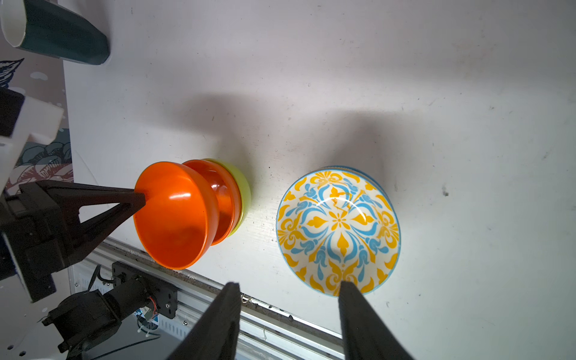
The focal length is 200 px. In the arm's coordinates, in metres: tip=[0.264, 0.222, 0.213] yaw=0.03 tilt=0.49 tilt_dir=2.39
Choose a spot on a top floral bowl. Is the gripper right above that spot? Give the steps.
Top floral bowl: at (337, 221)
Going straight down, the gripper lands at: (335, 207)
Offset right in the image ≈ 0.003 m
Offset up in the image ≈ -0.016 m
Image right, in the arm's axes = (cos(yaw), sin(yaw)) = (cos(0.03), sin(0.03)) = (1.000, 0.030)
Image up, in the arm's axes = (-sin(yaw), cos(yaw)) = (-0.030, 1.000)
Move = offset right * image right + offset up * image up = 0.003 * (1.000, 0.030) + (-0.016) * (-0.030, 1.000) = (0.003, -0.016) m
Goal = tip + move = (0.264, 0.222) + (0.003, -0.016) = (0.267, 0.206) m
Length of the move = sqrt(0.003^2 + (-0.016)^2) = 0.016 m
Lined up (within 0.02 m)? 0.016 < 0.02, so yes
